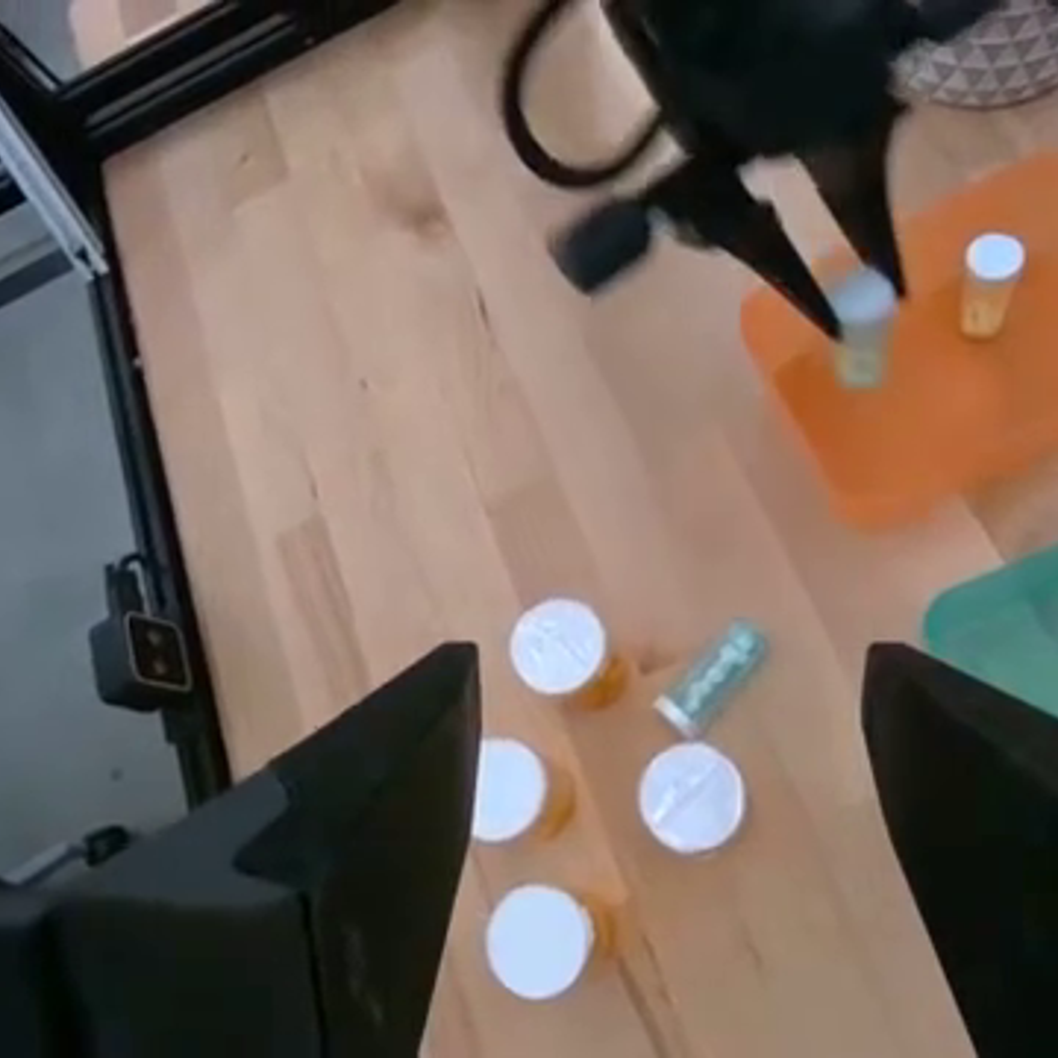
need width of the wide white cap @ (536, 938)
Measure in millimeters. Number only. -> 46
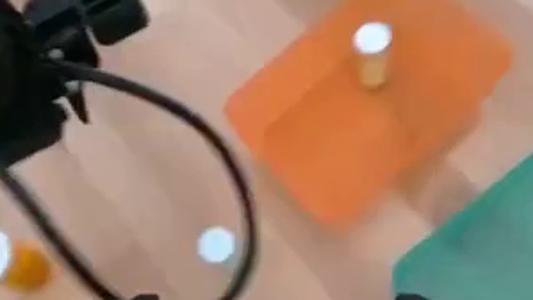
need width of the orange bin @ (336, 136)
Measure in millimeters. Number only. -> 192
